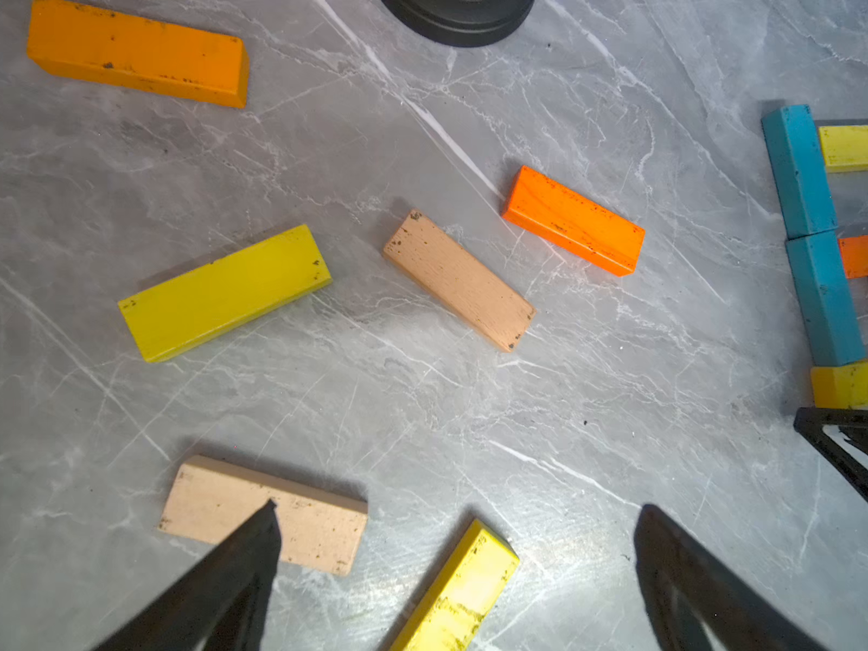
> How do I reposition the tool tip sideways and up or down so it's aimed at the loose yellow block near 457,585? No need to be exact. Reply in plain English.
The end effector points straight at the loose yellow block near 457,585 after shifting 0.00 metres left and 0.11 metres down.
> How far left or right of the fingertips is the tan block near 318,524? No need to be exact. Reply in plain English.
The lateral move that lines the hand up with the tan block near 318,524 is 0.07 metres left.
> How far is it, along the gripper's heading, from the fingertips to the loose yellow block near 457,585? No need to be exact. Reply in plain English.
For the fingertips to be even with the loose yellow block near 457,585, the arm must advance 0.05 metres.
> Along the gripper's pointing direction, would the tan block near 318,524 lie beyond a 0.04 metres advance? Yes or no?
yes
